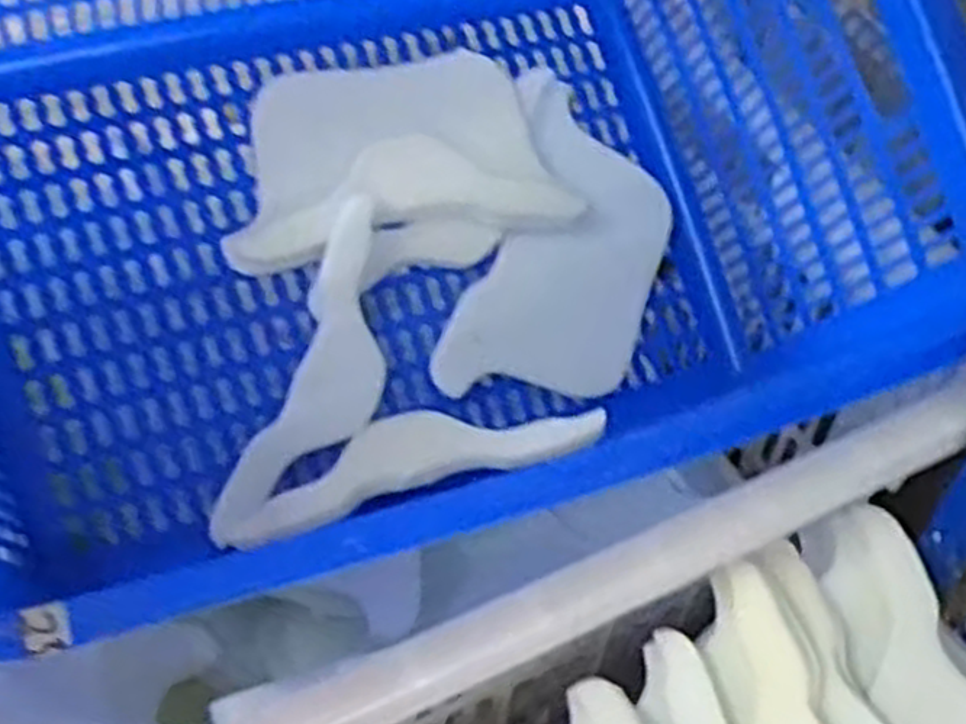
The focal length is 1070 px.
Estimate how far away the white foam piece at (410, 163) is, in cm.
70.8
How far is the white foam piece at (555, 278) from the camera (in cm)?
74.2
